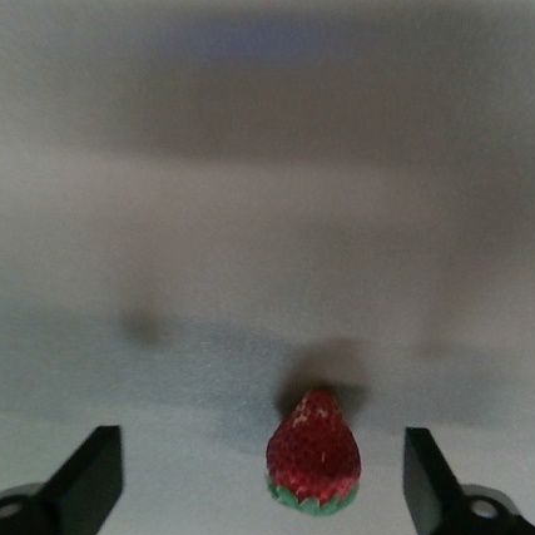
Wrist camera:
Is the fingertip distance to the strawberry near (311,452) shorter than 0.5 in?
No

